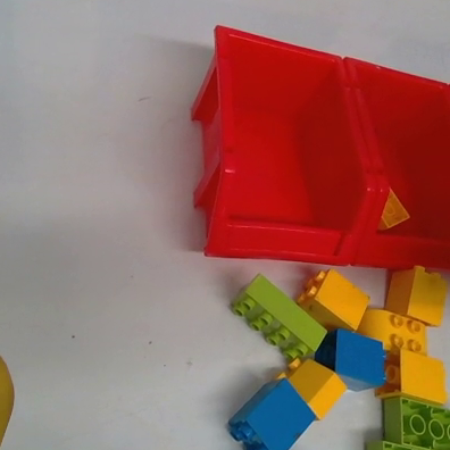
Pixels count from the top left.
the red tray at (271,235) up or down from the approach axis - down
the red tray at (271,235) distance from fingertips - 23.2 centimeters
